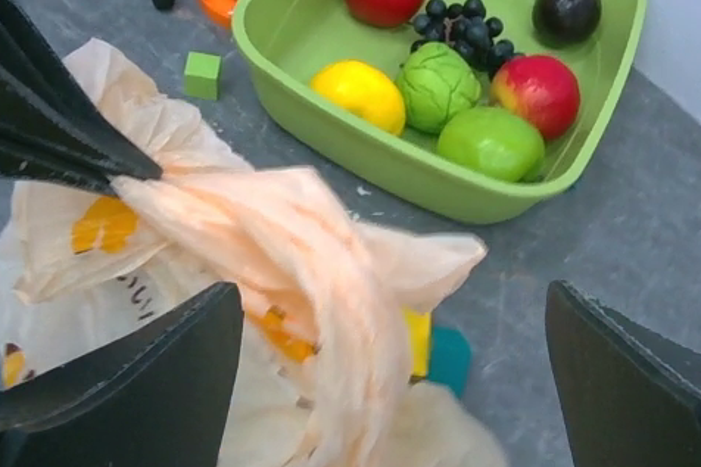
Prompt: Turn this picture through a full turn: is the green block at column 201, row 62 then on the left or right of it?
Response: left

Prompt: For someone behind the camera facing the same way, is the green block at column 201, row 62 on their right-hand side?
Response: no

